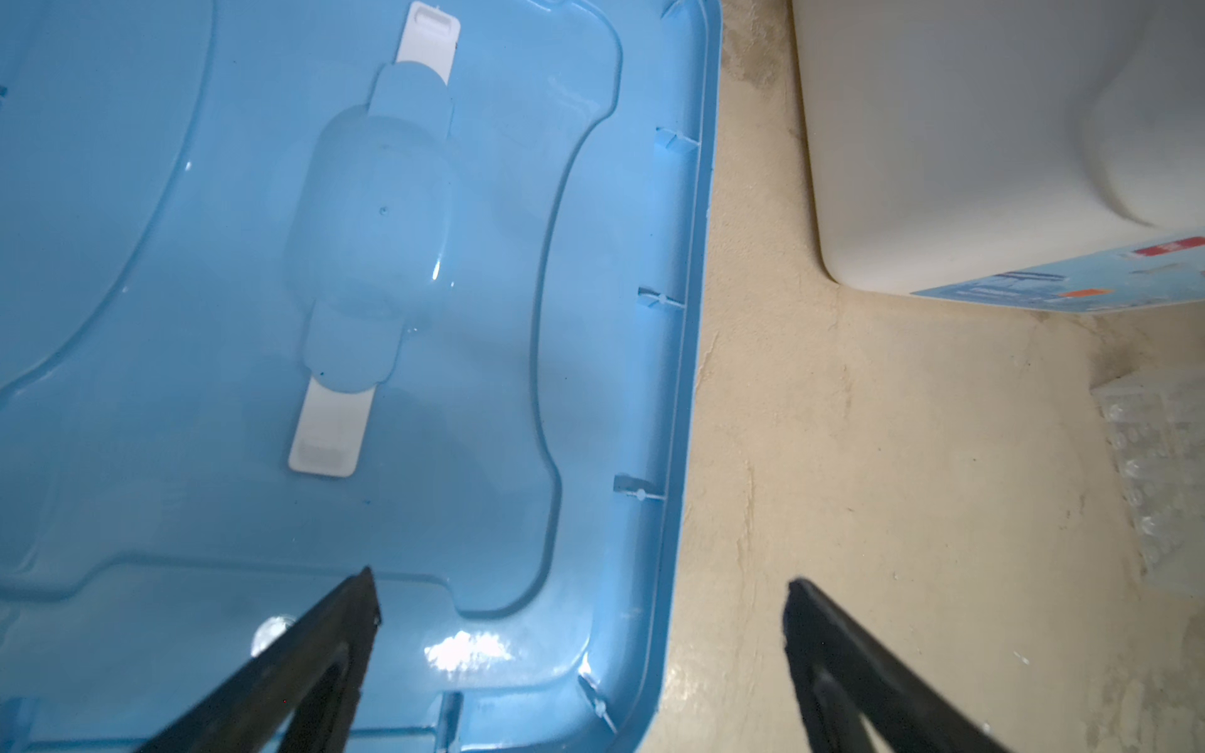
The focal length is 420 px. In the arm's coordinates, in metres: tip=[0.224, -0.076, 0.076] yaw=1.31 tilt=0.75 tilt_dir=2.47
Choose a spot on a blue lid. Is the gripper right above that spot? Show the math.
Blue lid: pixel (282, 215)
Where the gripper would land: (516, 554)
Error right in the image ≈ -0.080 m
Error up in the image ≈ 0.103 m
Image right, in the arm's axes = (cos(yaw), sin(yaw)) = (cos(1.31), sin(1.31)) = (0.258, 0.966)
Image up, in the arm's axes = (-sin(yaw), cos(yaw)) = (-0.966, 0.258)
Move = error right × image right + error up × image up = -0.080 × (0.258, 0.966) + 0.103 × (-0.966, 0.258) = (-0.120, -0.051) m
New position = tip + move = (0.224, -0.076) + (-0.120, -0.051) = (0.104, -0.127) m
Distance to move = √((-0.120)² + (-0.051)²) = 0.130 m
Lined up (within 0.02 m)? 0.130 ≥ 0.02, so no
